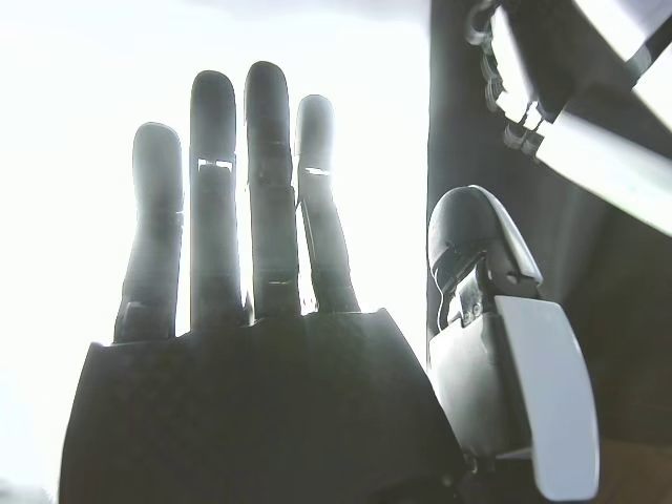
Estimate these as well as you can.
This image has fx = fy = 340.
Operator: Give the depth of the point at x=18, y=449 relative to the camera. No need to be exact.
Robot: Looking through the camera, the point at x=18, y=449 is about 338 mm away.
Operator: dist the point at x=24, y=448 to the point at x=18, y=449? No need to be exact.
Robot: The vector from the point at x=24, y=448 to the point at x=18, y=449 has a length of 7 mm.
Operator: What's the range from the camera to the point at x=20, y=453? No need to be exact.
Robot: The depth of the point at x=20, y=453 is 339 mm.
